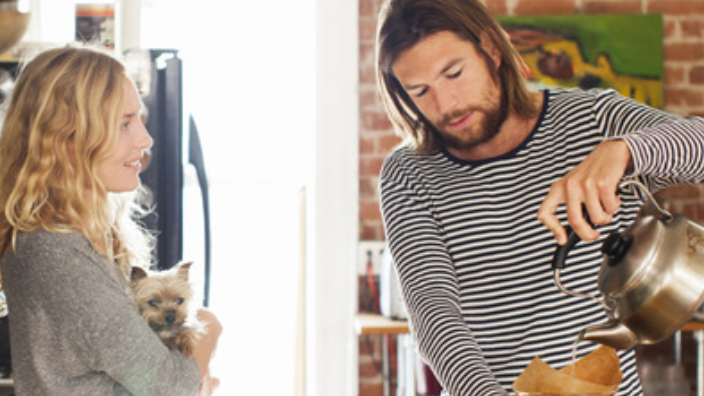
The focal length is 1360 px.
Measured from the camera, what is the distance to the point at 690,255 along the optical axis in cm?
172

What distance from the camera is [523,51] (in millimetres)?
4609

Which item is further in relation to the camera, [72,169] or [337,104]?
[337,104]

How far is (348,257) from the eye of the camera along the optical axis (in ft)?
15.1

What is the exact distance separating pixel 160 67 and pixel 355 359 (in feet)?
4.52

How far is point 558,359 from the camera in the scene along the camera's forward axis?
2.15 meters

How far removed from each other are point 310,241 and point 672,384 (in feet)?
4.11

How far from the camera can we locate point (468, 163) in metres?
2.24

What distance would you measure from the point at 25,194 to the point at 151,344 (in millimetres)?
315

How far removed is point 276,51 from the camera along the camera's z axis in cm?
471

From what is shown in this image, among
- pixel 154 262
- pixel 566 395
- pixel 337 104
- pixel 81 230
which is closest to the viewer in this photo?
pixel 566 395

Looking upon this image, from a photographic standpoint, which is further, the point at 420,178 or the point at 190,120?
the point at 190,120

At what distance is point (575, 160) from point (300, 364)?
8.76ft

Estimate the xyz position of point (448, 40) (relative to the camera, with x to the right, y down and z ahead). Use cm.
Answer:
(15, -25, 217)

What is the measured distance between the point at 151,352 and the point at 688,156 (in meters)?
0.85

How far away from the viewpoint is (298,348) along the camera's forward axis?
4.74m

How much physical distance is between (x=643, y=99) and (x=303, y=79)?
3.74 ft

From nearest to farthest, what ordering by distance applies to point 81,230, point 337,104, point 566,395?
point 566,395 < point 81,230 < point 337,104

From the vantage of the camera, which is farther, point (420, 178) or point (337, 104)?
point (337, 104)

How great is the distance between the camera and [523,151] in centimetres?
221

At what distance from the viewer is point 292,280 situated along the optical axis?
474 centimetres

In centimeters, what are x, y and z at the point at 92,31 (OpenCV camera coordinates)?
(-76, -49, 399)

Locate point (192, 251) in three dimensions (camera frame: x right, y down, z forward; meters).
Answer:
(-0.51, 0.17, 4.36)
